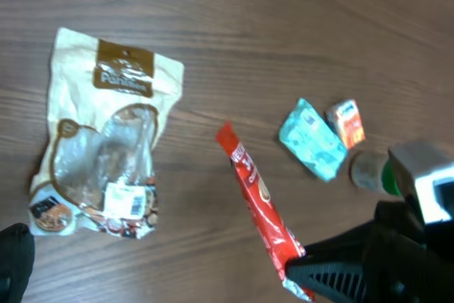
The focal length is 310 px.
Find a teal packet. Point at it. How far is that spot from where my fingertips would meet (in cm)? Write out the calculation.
Where the fingertips would meet: at (190, 241), depth ~ 9.5 cm
Teal packet: at (306, 136), depth ~ 48.8 cm
Ahead = object depth - fingertip depth = 48.8 - 9.5 = 39.3 cm
Right of the fingertips ~ 17.7 cm
Down from the fingertips ~ -2.5 cm
Straight-line distance = sqrt(ahead**2 + right**2 + down**2) = sqrt(39.3**2 + 17.7**2 + (-2.5)**2) = 43.2 cm
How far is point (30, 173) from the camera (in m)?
0.338
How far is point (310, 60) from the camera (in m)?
0.506
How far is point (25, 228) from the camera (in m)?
0.091
